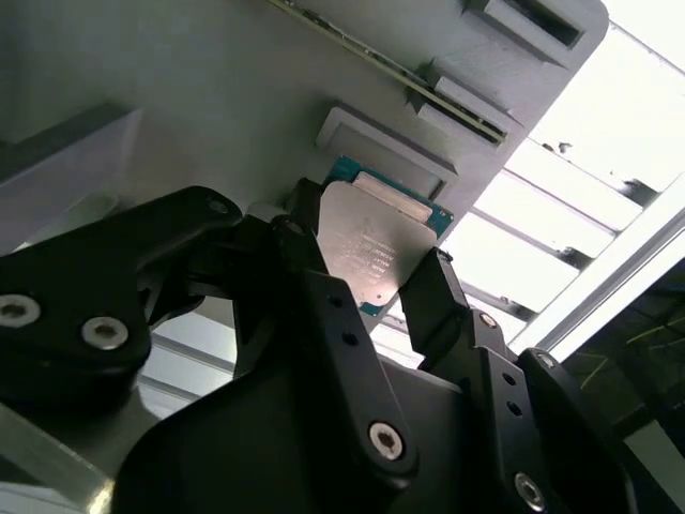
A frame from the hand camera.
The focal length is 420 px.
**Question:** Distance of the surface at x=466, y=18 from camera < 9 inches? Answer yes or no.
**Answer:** Yes

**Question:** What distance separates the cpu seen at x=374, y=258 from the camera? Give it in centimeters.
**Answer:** ~14.8 centimeters

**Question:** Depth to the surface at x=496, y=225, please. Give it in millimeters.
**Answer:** ~200 millimeters

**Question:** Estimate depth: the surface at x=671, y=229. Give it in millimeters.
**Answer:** ~197 millimeters

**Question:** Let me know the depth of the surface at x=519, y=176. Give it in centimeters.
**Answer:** ~18.7 centimeters

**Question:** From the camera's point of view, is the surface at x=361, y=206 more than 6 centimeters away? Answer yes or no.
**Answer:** Yes

